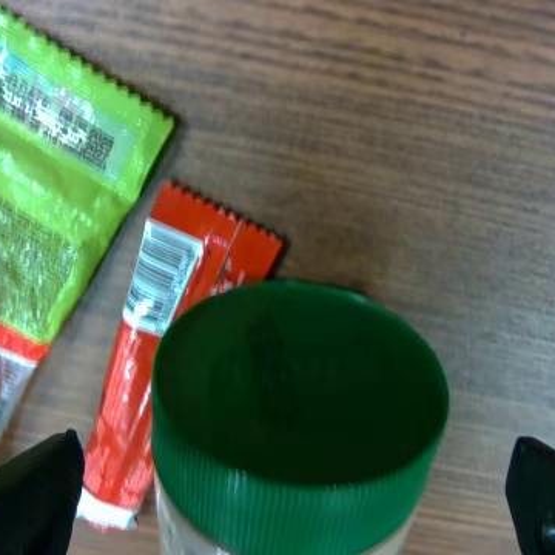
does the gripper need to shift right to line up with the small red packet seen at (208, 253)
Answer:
No
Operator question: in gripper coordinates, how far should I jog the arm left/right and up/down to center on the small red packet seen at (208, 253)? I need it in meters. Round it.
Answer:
0.02 m left; 0.02 m up
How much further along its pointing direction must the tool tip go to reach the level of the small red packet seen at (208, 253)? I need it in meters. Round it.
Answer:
0.05 m
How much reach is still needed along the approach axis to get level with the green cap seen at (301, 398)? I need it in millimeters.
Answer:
12 mm
